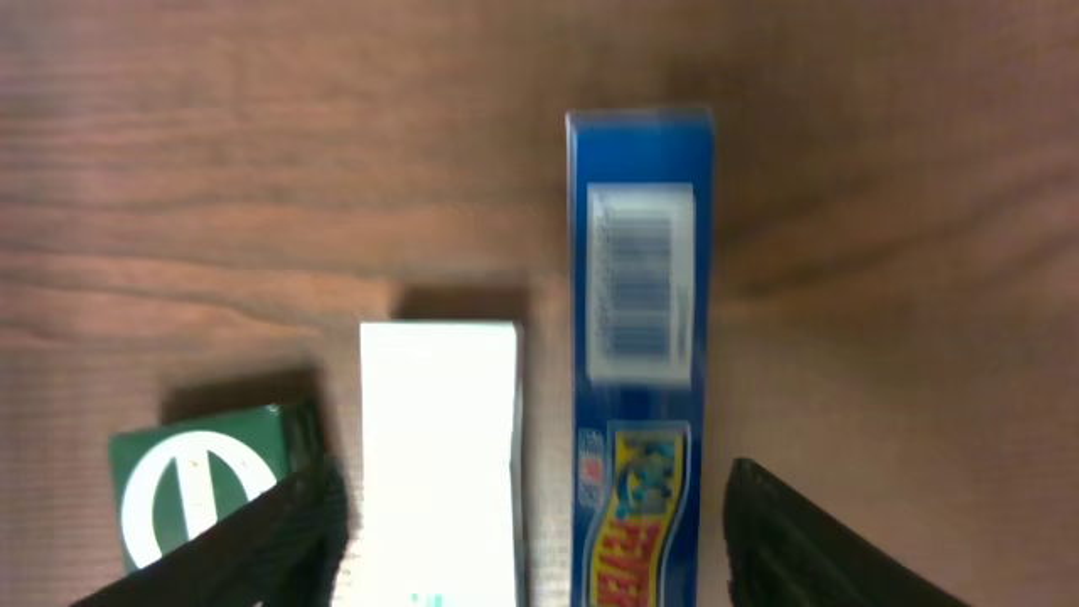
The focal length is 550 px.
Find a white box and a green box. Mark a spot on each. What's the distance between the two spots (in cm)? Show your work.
White box: at (442, 456), depth ≈ 17.5 cm
Green box: at (213, 489), depth ≈ 18.0 cm
Gap in the image plane ≈ 7.8 cm
Depth gap = 18.0 − 17.5 = 0.5 cm
Straight-line distance = √(gap in the image plane² + depth gap²) = √(7.8² + 0.5²) = 7.8 cm
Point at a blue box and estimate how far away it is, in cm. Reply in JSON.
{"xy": [641, 338], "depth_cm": 9.7}
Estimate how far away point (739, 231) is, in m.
0.198
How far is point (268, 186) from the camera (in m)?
0.209
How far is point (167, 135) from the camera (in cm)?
21.2
